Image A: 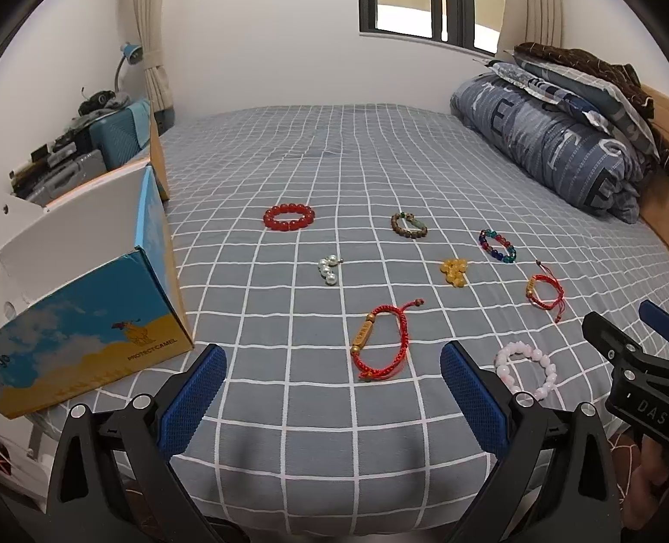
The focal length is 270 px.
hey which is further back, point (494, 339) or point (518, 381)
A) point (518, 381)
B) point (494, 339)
B)
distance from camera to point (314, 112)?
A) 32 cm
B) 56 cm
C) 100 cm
C)
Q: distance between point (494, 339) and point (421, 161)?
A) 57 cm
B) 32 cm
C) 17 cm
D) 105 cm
A)
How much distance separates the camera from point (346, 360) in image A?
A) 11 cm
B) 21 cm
B)
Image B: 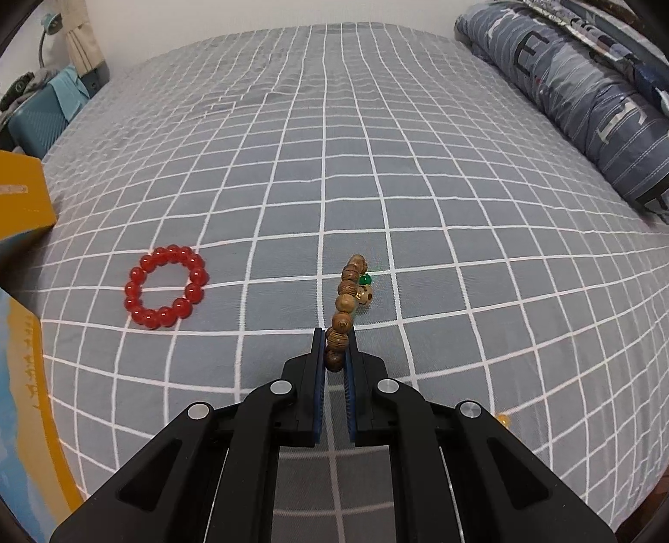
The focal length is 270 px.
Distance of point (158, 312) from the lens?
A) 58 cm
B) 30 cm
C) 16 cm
C)
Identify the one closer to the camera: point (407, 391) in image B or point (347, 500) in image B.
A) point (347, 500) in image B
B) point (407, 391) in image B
B)
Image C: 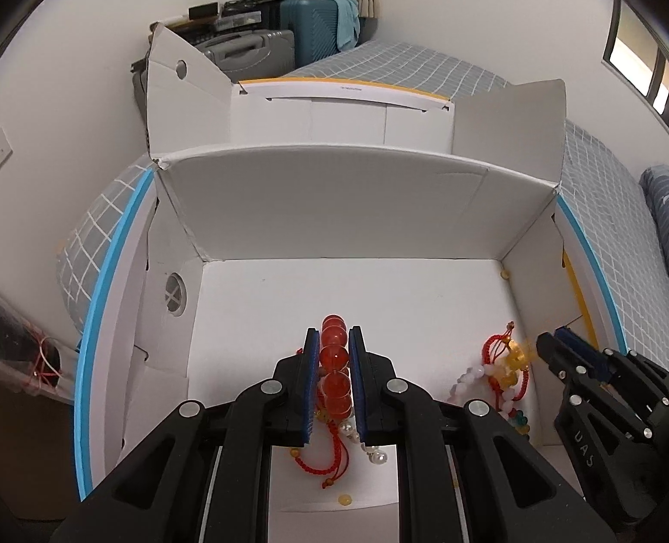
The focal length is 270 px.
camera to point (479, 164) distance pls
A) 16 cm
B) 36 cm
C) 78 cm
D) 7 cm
A)
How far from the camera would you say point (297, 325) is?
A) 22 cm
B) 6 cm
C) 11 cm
A)
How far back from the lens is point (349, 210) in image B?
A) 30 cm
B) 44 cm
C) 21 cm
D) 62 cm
C)
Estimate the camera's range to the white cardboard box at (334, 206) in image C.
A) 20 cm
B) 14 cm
A)
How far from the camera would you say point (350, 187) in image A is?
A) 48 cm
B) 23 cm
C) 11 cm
A)
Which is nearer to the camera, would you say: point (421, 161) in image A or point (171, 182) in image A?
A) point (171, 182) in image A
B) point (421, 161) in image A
A)
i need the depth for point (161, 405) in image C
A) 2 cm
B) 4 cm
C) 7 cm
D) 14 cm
D)
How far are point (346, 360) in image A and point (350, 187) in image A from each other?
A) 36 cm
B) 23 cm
A)
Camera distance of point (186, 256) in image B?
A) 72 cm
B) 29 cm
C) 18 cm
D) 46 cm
C)
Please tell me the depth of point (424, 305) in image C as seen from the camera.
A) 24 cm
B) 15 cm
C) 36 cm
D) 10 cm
A)
